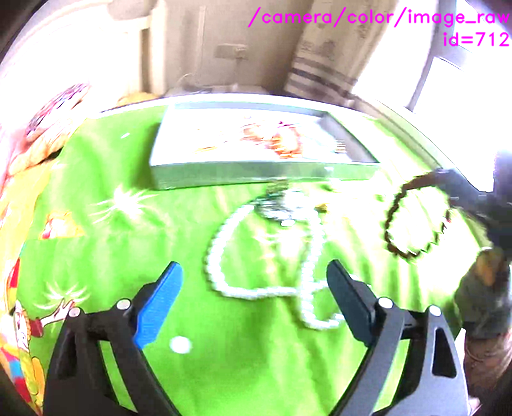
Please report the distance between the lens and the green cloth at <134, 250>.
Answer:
5.4 in
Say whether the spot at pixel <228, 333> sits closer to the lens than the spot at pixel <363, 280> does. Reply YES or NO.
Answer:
YES
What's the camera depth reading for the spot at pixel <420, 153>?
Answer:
15.8 in
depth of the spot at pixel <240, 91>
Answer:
33.0 in
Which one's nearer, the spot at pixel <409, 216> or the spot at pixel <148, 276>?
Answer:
The spot at pixel <148, 276>
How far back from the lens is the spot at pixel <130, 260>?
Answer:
5.2 in
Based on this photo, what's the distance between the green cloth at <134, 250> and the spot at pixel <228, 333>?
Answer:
3.9 in
